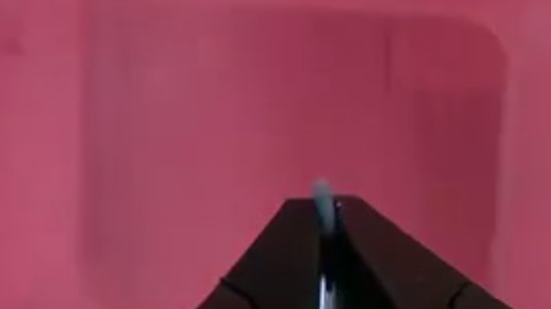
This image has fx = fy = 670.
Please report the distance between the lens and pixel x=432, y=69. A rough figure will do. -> 0.20m
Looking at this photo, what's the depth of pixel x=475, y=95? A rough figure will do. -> 0.20m
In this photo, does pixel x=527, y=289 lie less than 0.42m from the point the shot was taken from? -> Yep
